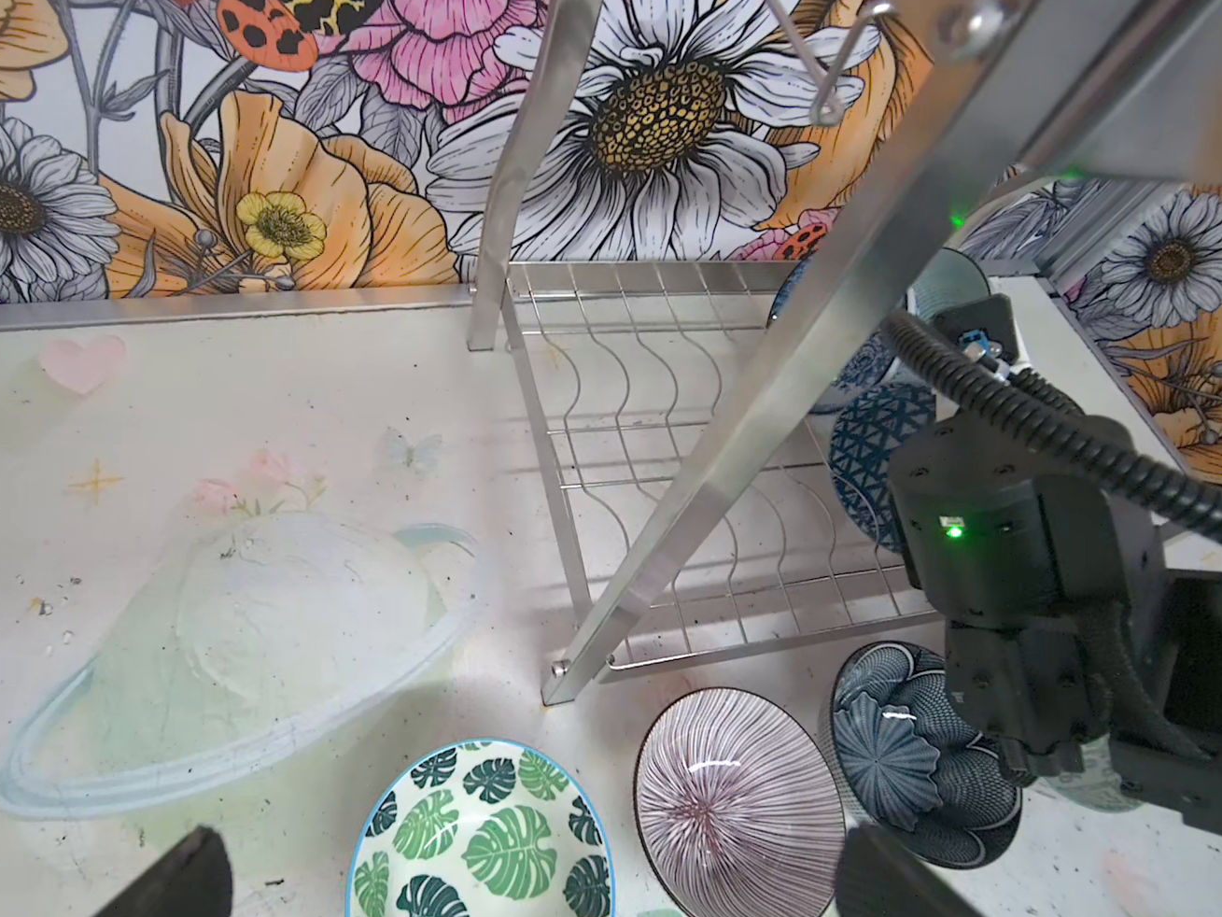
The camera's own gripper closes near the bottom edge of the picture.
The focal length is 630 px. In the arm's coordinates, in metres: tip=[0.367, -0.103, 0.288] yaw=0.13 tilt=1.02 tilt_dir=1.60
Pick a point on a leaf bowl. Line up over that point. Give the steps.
Leaf bowl: pixel (480, 902)
Spot straight below the gripper: (445, 906)
Error right in the picture ≈ 0.017 m
Error up in the picture ≈ 0.002 m
Picture right, in the arm's axes = (cos(yaw), sin(yaw)) = (cos(0.13), sin(0.13)) = (0.992, 0.130)
Picture up, in the arm's axes = (-sin(yaw), cos(yaw)) = (-0.130, 0.992)
Move = error right * picture right + error up * picture up = 0.017 * (0.992, 0.130) + 0.002 * (-0.130, 0.992) = (0.017, 0.004) m
Target = tip + move = (0.367, -0.103) + (0.017, 0.004) = (0.384, -0.099) m
Distance to move = sqrt(0.017^2 + 0.004^2) = 0.017 m
Lined up before moving (within 0.02 m)? 0.017 < 0.02, so yes
